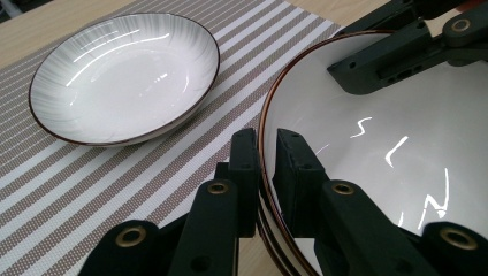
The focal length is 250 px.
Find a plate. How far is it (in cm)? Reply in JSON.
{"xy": [123, 74], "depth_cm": 27.3}
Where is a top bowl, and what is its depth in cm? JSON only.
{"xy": [380, 143], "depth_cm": 13.6}
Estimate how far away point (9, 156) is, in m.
0.229
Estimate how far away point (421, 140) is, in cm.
13.0
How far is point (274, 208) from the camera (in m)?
0.075
